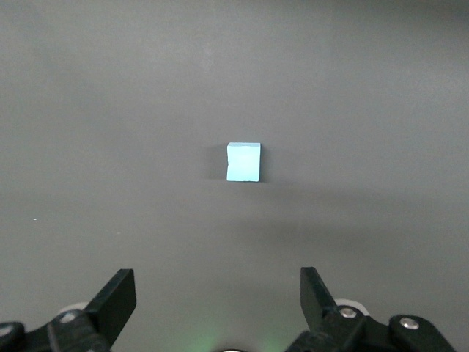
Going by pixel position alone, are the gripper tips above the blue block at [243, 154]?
No.
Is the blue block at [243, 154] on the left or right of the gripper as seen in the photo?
Right, as far as I can tell.
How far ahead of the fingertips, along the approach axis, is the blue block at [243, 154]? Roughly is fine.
33 centimeters ahead.
